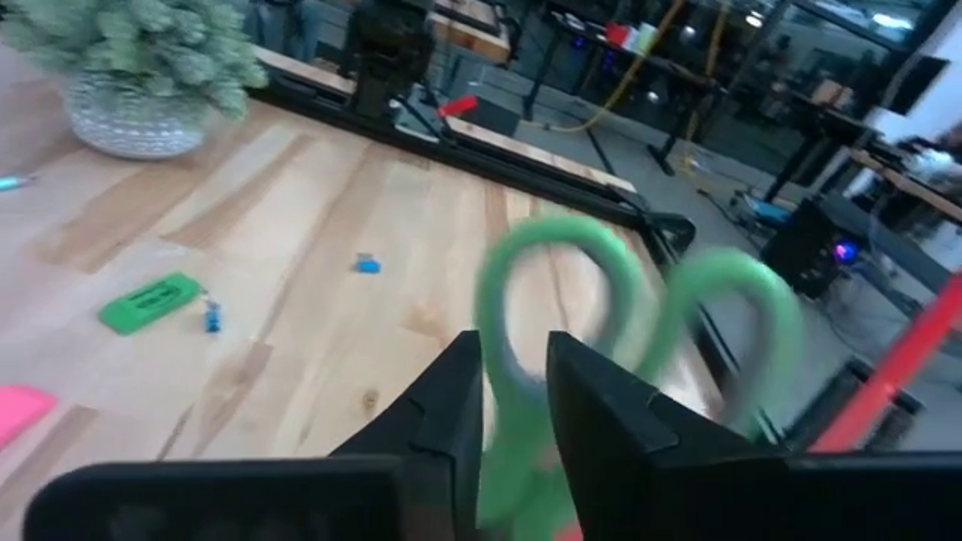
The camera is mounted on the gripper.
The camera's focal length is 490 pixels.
Shift needed to aim at the scissors, excluding any forward motion?
Options: left by 0 mm; up by 36 mm | left by 0 mm; down by 36 mm
-> left by 0 mm; down by 36 mm
please estimate depth for the scissors
Options: 194 mm | 115 mm | 329 mm
-> 115 mm
